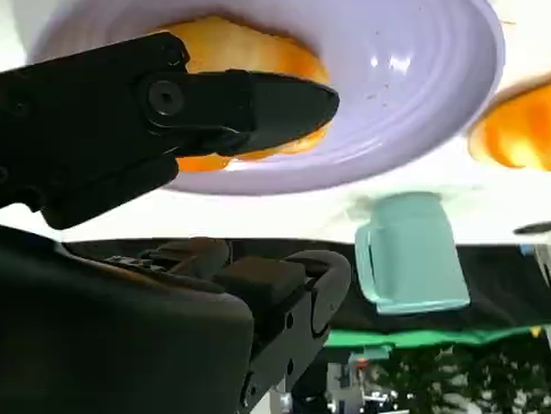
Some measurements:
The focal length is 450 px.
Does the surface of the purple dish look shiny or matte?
It looks smooth and shiny, with bright highlights.
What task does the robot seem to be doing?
Handling bread at a plate
Find the depth of the bread at (227, 38). Give it in inches.
~6.2 inches
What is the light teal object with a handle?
A mug
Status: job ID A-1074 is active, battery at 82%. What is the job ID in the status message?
The job ID is A-1074.
Could you figure out which of the point at (499, 59) and the point at (510, 377) is farther away?
the point at (510, 377)
